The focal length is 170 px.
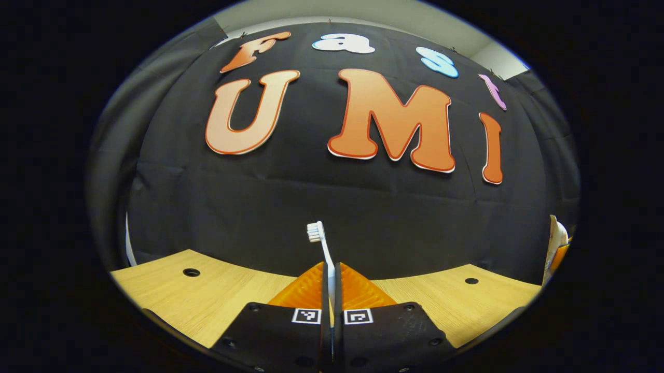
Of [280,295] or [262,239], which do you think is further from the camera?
[262,239]

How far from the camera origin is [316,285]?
3.55 inches

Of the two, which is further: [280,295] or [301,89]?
[301,89]

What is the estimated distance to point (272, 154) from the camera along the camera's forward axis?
404 mm

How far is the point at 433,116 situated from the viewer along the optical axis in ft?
1.279

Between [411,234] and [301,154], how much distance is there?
399 millimetres

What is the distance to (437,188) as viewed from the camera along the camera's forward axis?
0.419 meters

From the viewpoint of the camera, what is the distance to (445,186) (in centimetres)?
42.1

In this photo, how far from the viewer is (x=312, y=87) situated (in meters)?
0.385

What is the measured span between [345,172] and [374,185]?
0.272 ft

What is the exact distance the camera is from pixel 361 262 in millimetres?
437

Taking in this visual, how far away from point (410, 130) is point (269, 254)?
571 millimetres

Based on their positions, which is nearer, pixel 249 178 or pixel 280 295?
pixel 280 295

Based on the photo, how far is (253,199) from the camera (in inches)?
16.42

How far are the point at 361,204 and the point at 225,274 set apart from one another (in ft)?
1.554

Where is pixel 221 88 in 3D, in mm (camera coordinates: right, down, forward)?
(-384, -403, 374)

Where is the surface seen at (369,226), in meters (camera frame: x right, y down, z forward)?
(0.101, 0.109, 0.425)

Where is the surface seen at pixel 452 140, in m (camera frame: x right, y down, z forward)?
(0.387, -0.182, 0.405)

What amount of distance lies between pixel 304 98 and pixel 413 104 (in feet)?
1.045

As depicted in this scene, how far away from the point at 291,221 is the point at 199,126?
482 mm

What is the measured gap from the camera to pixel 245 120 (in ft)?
1.289
